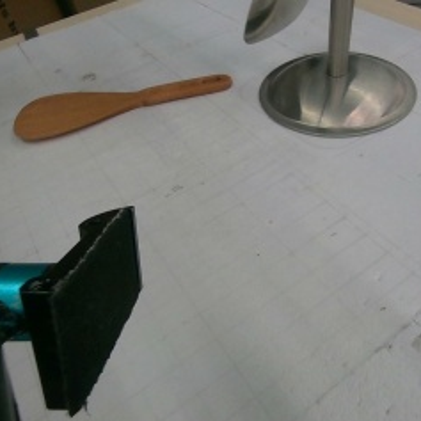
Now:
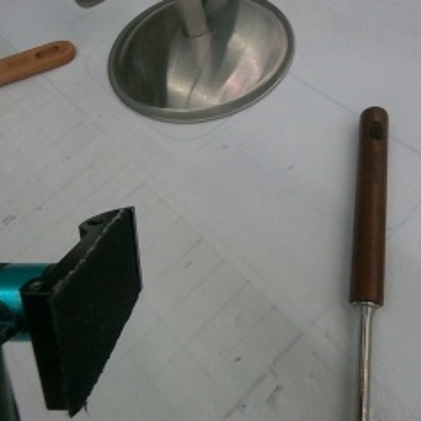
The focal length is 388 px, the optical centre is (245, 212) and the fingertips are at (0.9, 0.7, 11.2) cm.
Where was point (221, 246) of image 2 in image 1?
[362, 223]
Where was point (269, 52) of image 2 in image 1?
[393, 95]
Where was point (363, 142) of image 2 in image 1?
out of view
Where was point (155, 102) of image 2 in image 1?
[301, 119]
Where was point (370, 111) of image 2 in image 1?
out of view
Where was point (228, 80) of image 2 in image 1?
[353, 112]
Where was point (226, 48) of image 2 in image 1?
[347, 89]
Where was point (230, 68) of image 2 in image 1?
[353, 103]
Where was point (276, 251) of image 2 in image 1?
[412, 232]
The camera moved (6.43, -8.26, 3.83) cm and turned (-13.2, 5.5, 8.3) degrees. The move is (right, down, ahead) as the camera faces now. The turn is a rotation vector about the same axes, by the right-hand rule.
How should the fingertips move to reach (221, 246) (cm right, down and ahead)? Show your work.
Same point in image 1: (362, 223)
Lens distortion: small
Corrected for the turn = (362, 223) rotated by (13.2, -5.5, -8.3) degrees = (319, 119)
Disparity in y = 119 − 246 = -127 px
Pixels from centre = 119 − 212 = -93 px
Depth = (focal length × move down − pixels from centre × move ahead) / disparity = (388 × (-8.26) − (-93) × 3.83) / (-127) = (-3204.88 − (-356.19)) / (-127) = -2848.69 / (-127) = 22.4 cm
Right of the camera = (x − centre x) × depth / focal length = (221 − 245) × 22.4 / 388 = -1.4 cm
Down from the camera = (y − centre y) × depth / focal length = (246 − 212) × 22.4 / 388 = 2.0 cm
Offset = (right, down, depth) − fingertips = (-1.4, 2.0, 22.4) − (0.9, 0.7, 11.2) = (-2.3, 1.3, 11.2) cm
Would closing now pinch that exact spot? no
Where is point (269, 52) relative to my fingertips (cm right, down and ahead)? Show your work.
Same point in image 1: (393, 95)
Lens distortion: small
Corrected for the turn = (393, 95) rotated by (13.2, -5.5, -8.3) degrees = (339, -26)
Disparity in y = -26 − 52 = -78 px
Pixels from centre = -26 − 212 = -238 px
Depth = (focal length × move down − pixels from centre × move ahead) / disparity = (388 × (-8.26) − (-238) × 3.83) / (-78) = (-3204.88 − (-911.54)) / (-78) = -2293.34 / (-78) = 29.4 cm
Right of the camera = (x − centre x) × depth / focal length = (269 − 245) × 29.4 / 388 = 1.8 cm
Down from the camera = (y − centre y) × depth / focal length = (52 − 212) × 29.4 / 388 = -12.1 cm
Offset = (right, down, depth) − fingertips = (1.8, -12.1, 29.4) − (0.9, 0.7, 11.2) = (0.9, -12.8, 18.2) cm
Would closing now pinch that exact spot? no
